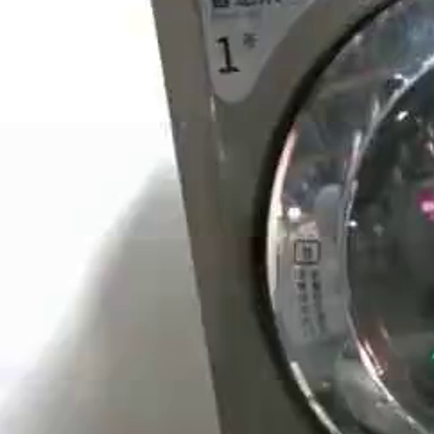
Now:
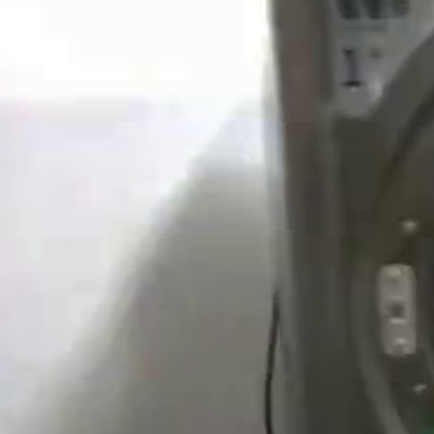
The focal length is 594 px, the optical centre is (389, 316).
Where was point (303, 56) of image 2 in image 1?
[183, 47]
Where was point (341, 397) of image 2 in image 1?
[245, 378]
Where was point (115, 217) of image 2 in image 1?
[74, 216]
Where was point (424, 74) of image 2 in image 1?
[298, 58]
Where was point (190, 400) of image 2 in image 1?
[160, 392]
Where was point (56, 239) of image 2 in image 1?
[17, 241]
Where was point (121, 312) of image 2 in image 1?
[85, 310]
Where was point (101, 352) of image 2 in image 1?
[69, 349]
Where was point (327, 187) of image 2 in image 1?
[215, 175]
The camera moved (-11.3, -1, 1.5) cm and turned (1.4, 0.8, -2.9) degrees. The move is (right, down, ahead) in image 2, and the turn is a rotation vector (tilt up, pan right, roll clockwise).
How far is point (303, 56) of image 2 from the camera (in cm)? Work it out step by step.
Same point in image 1: (183, 47)
Lens distortion: small
Corrected for the turn = (183, 47) rotated by (-1.4, -0.8, 2.9) degrees = (189, 53)
Shift in x = 189 - 303 = -114 px
Pixels from centre = 189 - 389 = -200 px
Depth = (focal length * move right - pixels from centre * move ahead) / shift = (594 * (-11.3) - (-200) * 1.5) / (-114) = (-6712.2 - (-300)) / (-114) = -6412.2 / (-114) = 56.2 cm
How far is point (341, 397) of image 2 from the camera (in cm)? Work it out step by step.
Same point in image 1: (245, 378)
Lens distortion: small
Corrected for the turn = (245, 378) rotated by (-1.4, -0.8, 2.9) degrees = (232, 385)
Shift in x = 232 - 341 = -109 px
Pixels from centre = 232 - 389 = -157 px
Depth = (focal length * move right - pixels from centre * move ahead) / shift = (594 * (-11.3) - (-157) * 1.5) / (-109) = (-6712.2 - (-235.5)) / (-109) = -6476.7 / (-109) = 59.4 cm
